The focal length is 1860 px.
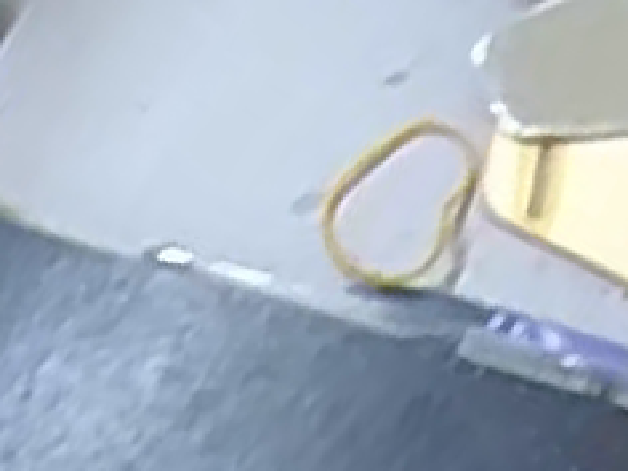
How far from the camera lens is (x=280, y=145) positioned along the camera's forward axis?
0.46 meters

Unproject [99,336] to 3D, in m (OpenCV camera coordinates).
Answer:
(-0.047, 0.022, 0.416)

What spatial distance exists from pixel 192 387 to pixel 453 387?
5.7 centimetres

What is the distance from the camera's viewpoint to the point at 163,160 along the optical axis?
0.46m

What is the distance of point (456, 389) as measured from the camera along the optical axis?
40.6 centimetres

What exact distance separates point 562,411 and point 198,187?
11.1cm

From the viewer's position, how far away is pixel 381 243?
17.60 inches

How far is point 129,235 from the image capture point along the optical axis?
45.2cm

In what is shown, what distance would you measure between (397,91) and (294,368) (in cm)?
9.0

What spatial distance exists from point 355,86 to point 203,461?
115 millimetres

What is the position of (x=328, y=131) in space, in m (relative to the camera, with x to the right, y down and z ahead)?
(0.004, -0.026, 0.465)

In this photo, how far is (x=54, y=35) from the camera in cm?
47.7

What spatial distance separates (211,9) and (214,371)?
11.4 centimetres

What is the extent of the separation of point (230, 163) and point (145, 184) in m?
0.02

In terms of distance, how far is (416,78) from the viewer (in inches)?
18.41

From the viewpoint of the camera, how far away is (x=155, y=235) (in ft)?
1.49

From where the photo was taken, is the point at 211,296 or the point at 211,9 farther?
the point at 211,9

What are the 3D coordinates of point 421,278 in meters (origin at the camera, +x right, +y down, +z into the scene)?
(0.026, 0.010, 0.441)

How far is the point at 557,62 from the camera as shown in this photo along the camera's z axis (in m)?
0.46
